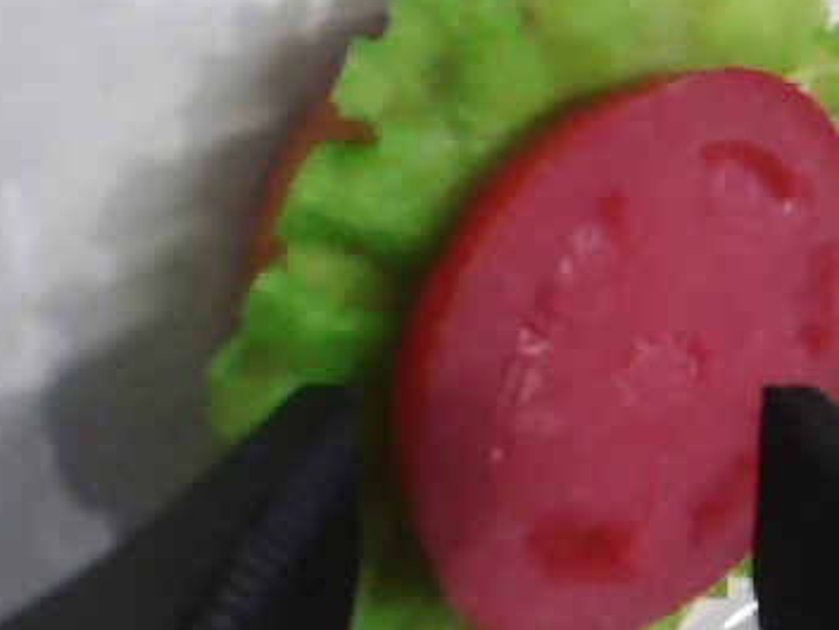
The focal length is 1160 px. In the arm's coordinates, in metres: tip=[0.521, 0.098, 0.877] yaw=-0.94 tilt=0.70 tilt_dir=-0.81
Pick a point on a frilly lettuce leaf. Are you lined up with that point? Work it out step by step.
Frilly lettuce leaf: pixel (438, 89)
Where the gripper would land if it went straight down: (455, 403)
Offset right in the image ≈ 0.004 m
Offset up in the image ≈ 0.036 m
Image right, in the arm's axes = (cos(yaw), sin(yaw)) = (cos(-0.94), sin(-0.94)) = (0.590, -0.808)
Image up, in the arm's axes = (-sin(yaw), cos(yaw)) = (0.808, 0.590)
Move = offset right × image right + offset up × image up = 0.004 × (0.590, -0.808) + 0.036 × (0.808, 0.590) = (0.031, 0.018) m
Goal = tip + move = (0.521, 0.098) + (0.031, 0.018) = (0.552, 0.116) m
Length of the move = √(0.031² + 0.018²) = 0.036 m
Lined up (within 0.02 m)? 0.036 ≥ 0.02, so no
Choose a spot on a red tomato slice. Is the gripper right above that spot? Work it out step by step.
Red tomato slice: pixel (626, 353)
Where the gripper would land if it went straight down: (455, 403)
Offset right in the image ≈ 0.026 m
Offset up in the image ≈ 0.000 m
Image right, in the arm's axes = (cos(yaw), sin(yaw)) = (cos(-0.94), sin(-0.94)) = (0.590, -0.808)
Image up, in the arm's axes = (-sin(yaw), cos(yaw)) = (0.808, 0.590)
Move = offset right × image right + offset up × image up = 0.026 × (0.590, -0.808) + 0.000 × (0.808, 0.590) = (0.015, -0.021) m
Goal = tip + move = (0.521, 0.098) + (0.015, -0.021) = (0.536, 0.077) m
Length of the move = √(0.015² + (-0.021)²) = 0.026 m
Lined up (within 0.02 m)? 0.026 ≥ 0.02, so no
